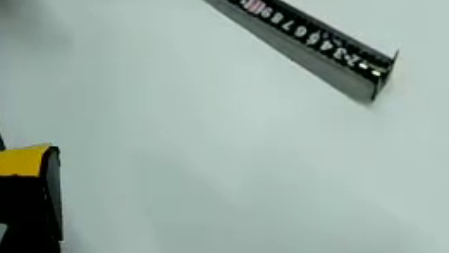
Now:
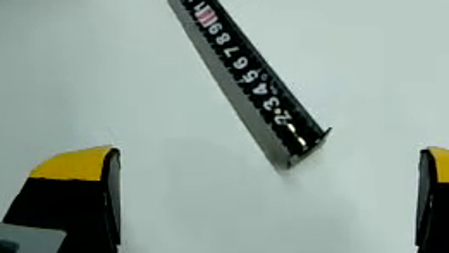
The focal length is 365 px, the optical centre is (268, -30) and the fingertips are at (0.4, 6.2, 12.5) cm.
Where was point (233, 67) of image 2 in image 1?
[295, 36]
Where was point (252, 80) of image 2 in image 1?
[315, 41]
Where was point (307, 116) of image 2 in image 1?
[373, 52]
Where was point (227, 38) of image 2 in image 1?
[281, 16]
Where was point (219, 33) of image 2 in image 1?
[272, 15]
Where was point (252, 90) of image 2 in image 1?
[318, 48]
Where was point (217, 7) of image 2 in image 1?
out of view
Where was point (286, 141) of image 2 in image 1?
[365, 75]
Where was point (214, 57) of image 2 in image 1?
[275, 35]
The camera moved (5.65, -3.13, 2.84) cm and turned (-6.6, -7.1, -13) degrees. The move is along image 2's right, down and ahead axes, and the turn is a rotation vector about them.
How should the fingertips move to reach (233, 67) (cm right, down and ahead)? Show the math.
In image 1: (295, 36)
Lens distortion: small
Corrected for the turn = (295, 36) rotated by (6.6, 7.1, 13) degrees = (329, 4)
Parallax in x = 329 - 233 = 96 px
Pixels from centre = 329 - 268 = 61 px
Depth = (focal length × move right - pixels from centre × move ahead) / parallax = (365 × 5.65 - 61 × 2.84) / 96 = (2062.25 - 173.24) / 96 = 1889.01 / 96 = 19.7 cm
Right of the camera ≈ -2.0 cm
Down from the camera ≈ 5.4 cm
From the fingertips = (right, down, depth) - fingertips = (-2.0, 5.4, 19.7) - (0.4, 6.2, 12.5) = (-2.4, -0.8, 7.2) cm
Between the fingers? no
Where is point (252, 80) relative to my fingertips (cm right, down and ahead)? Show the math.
In image 1: (315, 41)
Lens distortion: small
Corrected for the turn = (315, 41) rotated by (6.6, 7.1, 13) degrees = (348, 13)
Parallax in x = 348 - 252 = 96 px
Pixels from centre = 348 - 268 = 80 px
Depth = (focal length × move right - pixels from centre × move ahead) / parallax = (365 × 5.65 - 80 × 2.84) / 96 = (2062.25 - 227.2) / 96 = 1835.05 / 96 = 19.1 cm
Right of the camera ≈ -0.9 cm
Down from the camera ≈ 5.9 cm
From the fingertips = (right, down, depth) - fingertips = (-0.9, 5.9, 19.1) - (0.4, 6.2, 12.5) = (-1.3, -0.3, 6.6) cm
Between the fingers? no
